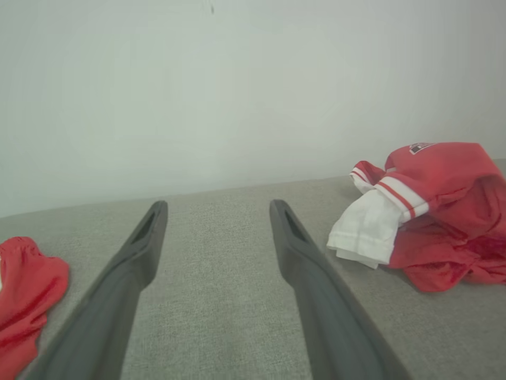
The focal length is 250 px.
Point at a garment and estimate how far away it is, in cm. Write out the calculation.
Position in the image: (462, 239)
Opposite edges: (440, 291), (441, 143)
Size in pixels = sqrt((441 - 440)^2 + (291 - 143)^2) = 148 px
Physical size: about 13.6 cm
Depth = focal length * physical size / size in pixels = 250 * 13.6 / 148 = 23.0 cm
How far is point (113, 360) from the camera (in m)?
0.06
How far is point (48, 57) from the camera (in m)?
0.39
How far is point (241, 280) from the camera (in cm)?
24.1
